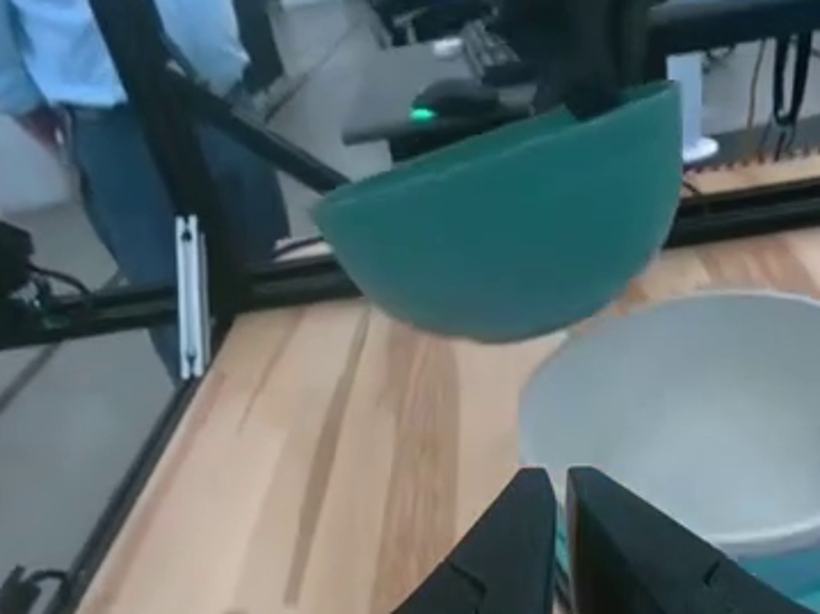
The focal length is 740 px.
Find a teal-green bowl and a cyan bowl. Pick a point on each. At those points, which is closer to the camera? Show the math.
Teal-green bowl: at (494, 238), depth ≈ 24.5 cm
Cyan bowl: at (738, 398), depth ≈ 35.1 cm
Comparison: 24.5 < 35.1
Closer to the camera: teal-green bowl
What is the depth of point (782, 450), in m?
0.335
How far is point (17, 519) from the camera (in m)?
1.901
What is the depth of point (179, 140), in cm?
64.9
